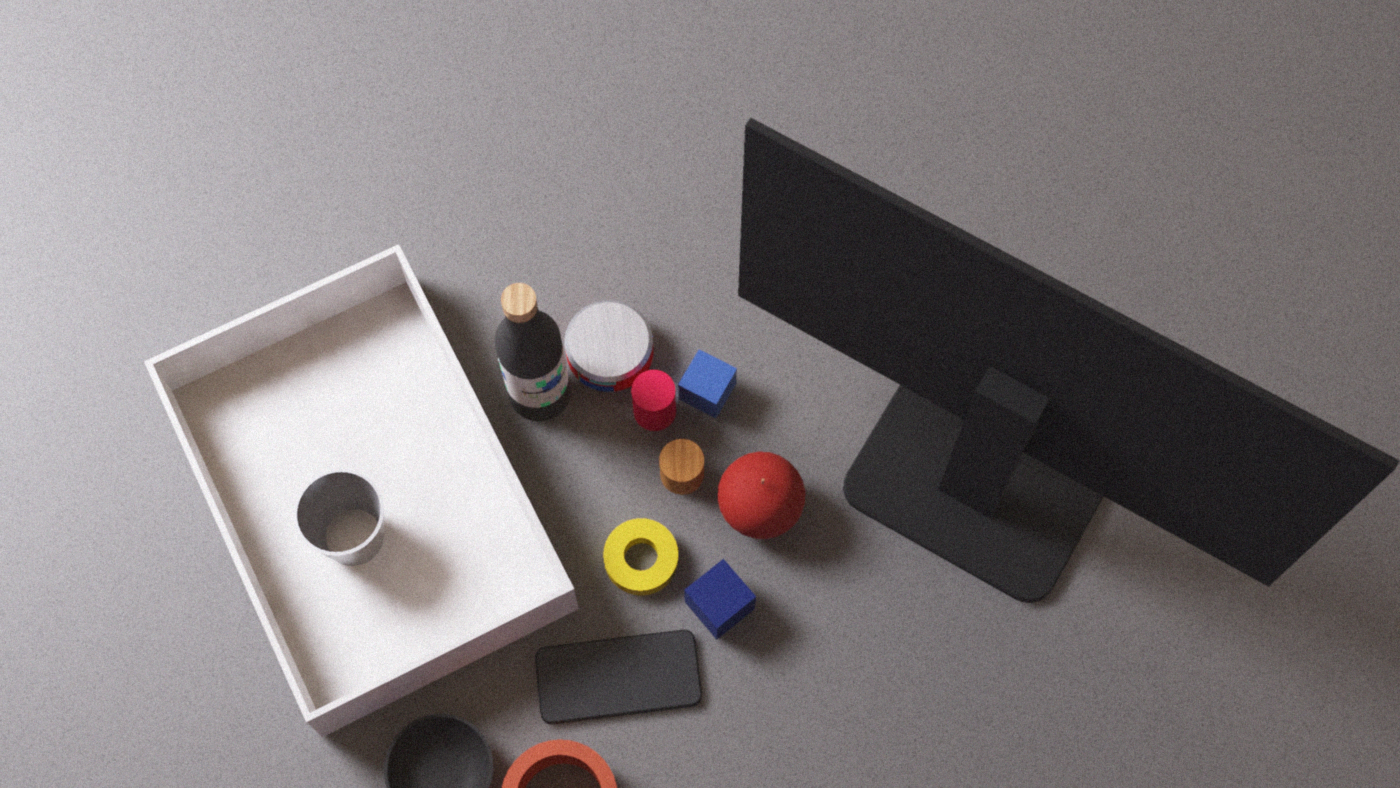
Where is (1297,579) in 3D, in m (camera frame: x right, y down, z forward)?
(0.558, 0.173, 1.816)

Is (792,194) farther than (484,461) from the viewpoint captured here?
No

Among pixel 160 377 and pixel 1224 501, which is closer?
pixel 1224 501

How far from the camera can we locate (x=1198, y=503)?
63.09 inches

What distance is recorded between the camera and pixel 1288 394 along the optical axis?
1.880 meters

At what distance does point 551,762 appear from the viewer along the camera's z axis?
1744mm

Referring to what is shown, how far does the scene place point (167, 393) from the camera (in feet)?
5.979

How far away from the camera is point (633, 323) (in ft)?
6.133

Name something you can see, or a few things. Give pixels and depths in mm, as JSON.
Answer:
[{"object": "monitor", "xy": [1027, 392], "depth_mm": 1583}]

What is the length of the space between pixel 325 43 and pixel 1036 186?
74.6 cm

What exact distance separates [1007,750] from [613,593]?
38.8 cm

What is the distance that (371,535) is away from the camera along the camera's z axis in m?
1.746

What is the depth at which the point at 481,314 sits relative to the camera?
6.269 feet

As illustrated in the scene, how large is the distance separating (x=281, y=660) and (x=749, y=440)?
48.2 centimetres

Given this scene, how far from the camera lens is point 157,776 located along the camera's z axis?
1.755 m

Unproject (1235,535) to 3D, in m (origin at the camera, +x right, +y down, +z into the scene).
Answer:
(0.446, 0.118, 1.617)

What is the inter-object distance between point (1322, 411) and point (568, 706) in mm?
775

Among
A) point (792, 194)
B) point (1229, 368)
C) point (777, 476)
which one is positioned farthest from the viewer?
point (1229, 368)
